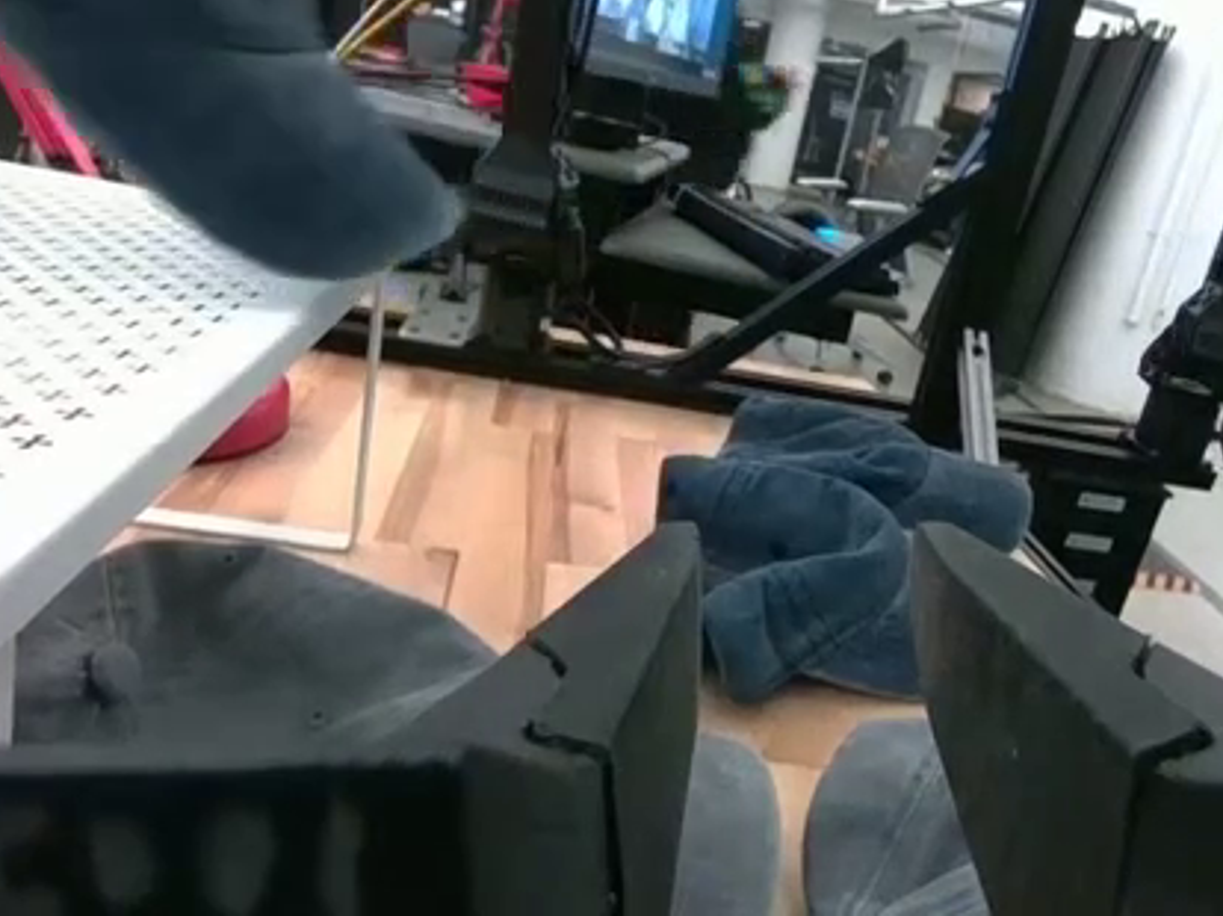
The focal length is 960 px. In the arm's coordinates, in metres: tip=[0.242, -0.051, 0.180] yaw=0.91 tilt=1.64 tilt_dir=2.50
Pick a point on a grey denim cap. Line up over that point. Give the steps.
Grey denim cap: pixel (252, 651)
Where the gripper would land: (743, 806)
Error right in the image: about -0.120 m
Error up in the image: about 0.138 m
Image right, in the arm's axes = (cos(yaw), sin(yaw)) = (cos(0.91), sin(0.91)) = (0.614, 0.790)
Image up, in the arm's axes = (-sin(yaw), cos(yaw)) = (-0.790, 0.614)
Move = error right * image right + error up * image up = -0.120 * (0.614, 0.790) + 0.138 * (-0.790, 0.614) = (-0.183, -0.010) m
Target = tip + move = (0.242, -0.051) + (-0.183, -0.010) = (0.059, -0.061) m
Distance to move = sqrt((-0.183)^2 + (-0.010)^2) = 0.183 m
Lined up to begin with (within 0.02 m)? 0.183 >= 0.02, so no
